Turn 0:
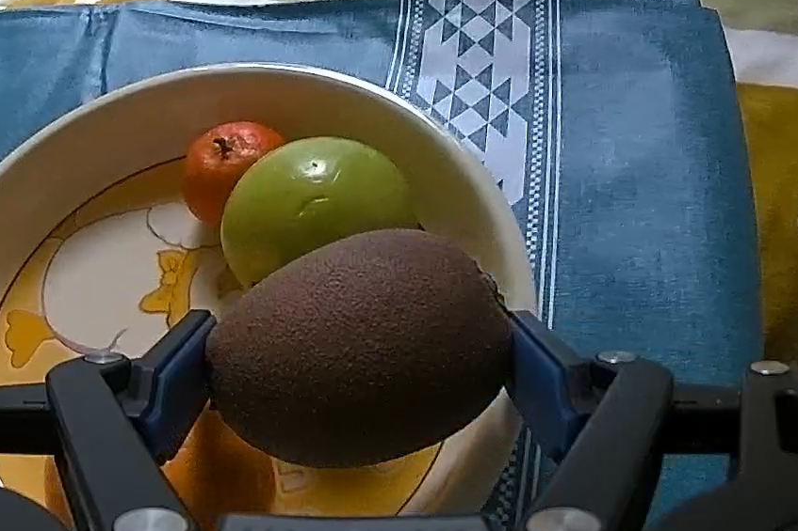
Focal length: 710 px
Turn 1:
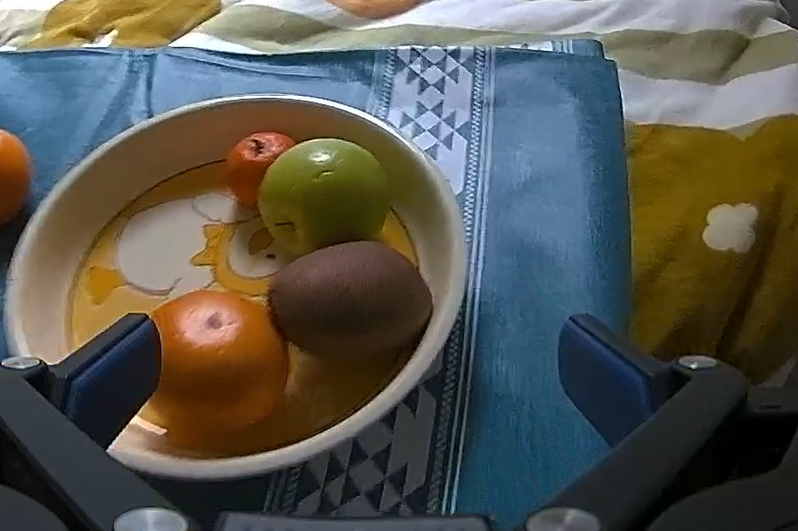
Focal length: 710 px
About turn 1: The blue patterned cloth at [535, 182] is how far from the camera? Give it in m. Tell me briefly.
The depth of the blue patterned cloth at [535, 182] is 0.34 m.
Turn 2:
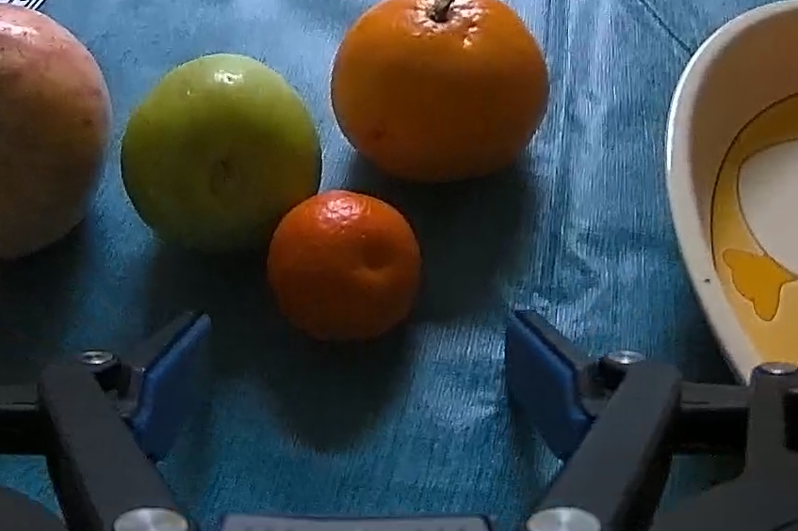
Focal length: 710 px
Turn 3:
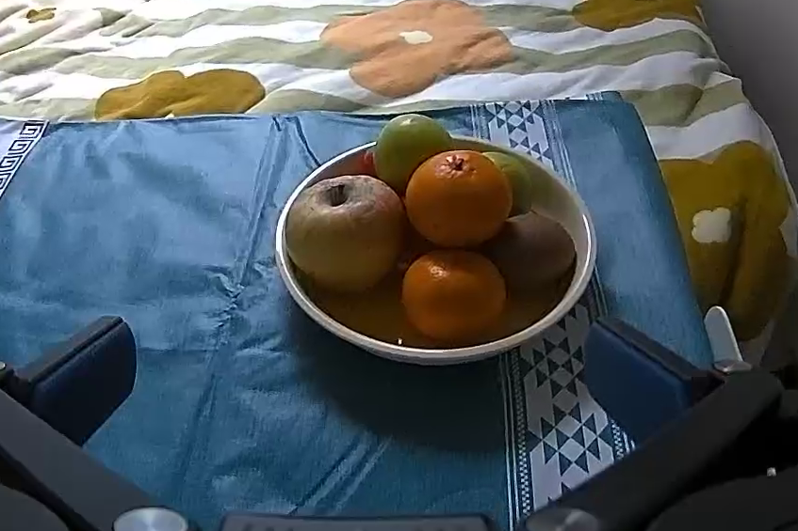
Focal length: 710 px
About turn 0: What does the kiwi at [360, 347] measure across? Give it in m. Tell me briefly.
Edge to edge, the kiwi at [360, 347] spans 0.06 m.
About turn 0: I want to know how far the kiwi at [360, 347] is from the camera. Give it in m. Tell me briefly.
In camera coordinates, the kiwi at [360, 347] has a depth of 0.12 m.
